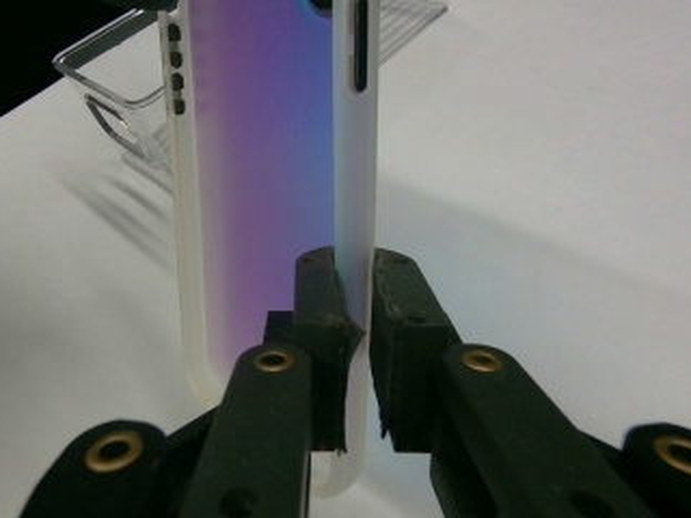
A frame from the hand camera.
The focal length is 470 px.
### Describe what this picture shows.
Black gripper jaws are around the edge of an upright phone-shaped item with a translucent white frame and a purple-to-blue back, with a clear plastic tray behind it on a white surface.

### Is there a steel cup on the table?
No, there isn't one.

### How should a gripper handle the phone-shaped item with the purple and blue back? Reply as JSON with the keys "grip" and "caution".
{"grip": "Pinch it by its long side edge with light, even pressure", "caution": "Avoid squeezing hard or scraping the colourful back, and keep it from tipping over"}

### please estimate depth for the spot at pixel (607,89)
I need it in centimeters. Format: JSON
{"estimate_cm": 27.0}

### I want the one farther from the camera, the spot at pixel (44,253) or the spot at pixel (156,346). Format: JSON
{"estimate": "spot at pixel (44,253)"}

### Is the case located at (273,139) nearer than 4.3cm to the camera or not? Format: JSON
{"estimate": false}

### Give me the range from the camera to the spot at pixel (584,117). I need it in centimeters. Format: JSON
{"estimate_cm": 25.9}

